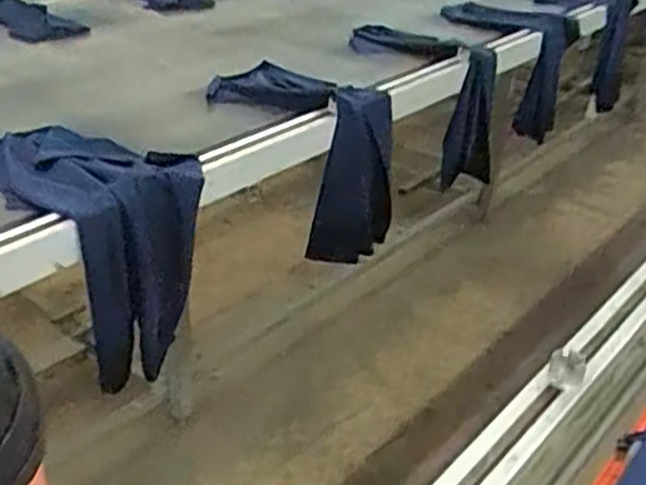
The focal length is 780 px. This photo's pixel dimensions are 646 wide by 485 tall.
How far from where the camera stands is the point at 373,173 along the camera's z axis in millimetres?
1538

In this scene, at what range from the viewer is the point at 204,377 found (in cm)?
198.8

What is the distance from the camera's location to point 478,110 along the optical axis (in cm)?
231.8

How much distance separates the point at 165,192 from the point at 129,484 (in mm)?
795

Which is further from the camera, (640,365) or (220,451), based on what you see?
(220,451)

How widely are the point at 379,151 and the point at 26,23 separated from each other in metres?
1.196

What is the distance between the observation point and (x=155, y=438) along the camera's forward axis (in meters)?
1.746

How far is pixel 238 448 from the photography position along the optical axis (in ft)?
5.706

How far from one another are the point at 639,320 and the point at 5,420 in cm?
90.6

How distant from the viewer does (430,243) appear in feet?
8.900

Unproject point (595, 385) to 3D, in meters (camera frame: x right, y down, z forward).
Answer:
(0.317, 0.166, 0.928)

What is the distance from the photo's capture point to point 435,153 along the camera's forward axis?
2.716 metres

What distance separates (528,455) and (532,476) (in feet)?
0.067

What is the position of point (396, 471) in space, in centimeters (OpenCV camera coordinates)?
(16.4, 51.7, 178.2)

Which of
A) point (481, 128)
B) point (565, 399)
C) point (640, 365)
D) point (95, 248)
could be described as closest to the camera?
point (565, 399)

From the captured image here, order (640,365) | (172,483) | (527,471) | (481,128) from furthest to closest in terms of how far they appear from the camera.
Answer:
(481,128)
(172,483)
(640,365)
(527,471)

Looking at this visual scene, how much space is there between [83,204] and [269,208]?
1.386m

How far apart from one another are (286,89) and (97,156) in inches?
20.61

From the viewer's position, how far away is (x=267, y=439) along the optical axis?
69.67 inches

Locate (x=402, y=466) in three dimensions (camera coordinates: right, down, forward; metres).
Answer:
(0.180, 0.509, 1.795)

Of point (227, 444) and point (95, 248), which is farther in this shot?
point (227, 444)

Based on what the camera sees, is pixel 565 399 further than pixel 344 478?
No

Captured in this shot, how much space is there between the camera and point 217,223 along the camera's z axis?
263.7cm
